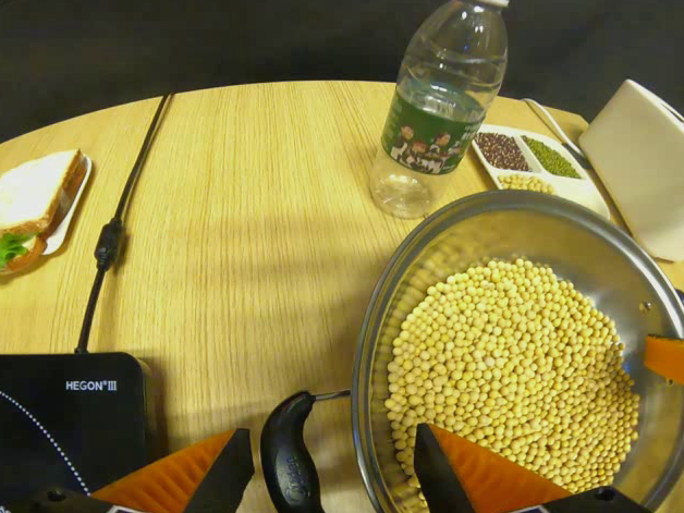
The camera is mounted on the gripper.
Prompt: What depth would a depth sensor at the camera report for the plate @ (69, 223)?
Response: Roughly 0.229 metres.

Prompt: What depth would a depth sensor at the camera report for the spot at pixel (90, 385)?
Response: Roughly 0.142 metres.

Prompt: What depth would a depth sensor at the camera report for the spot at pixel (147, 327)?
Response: Roughly 0.203 metres.

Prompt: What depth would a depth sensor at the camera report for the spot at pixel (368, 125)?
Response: Roughly 0.327 metres.

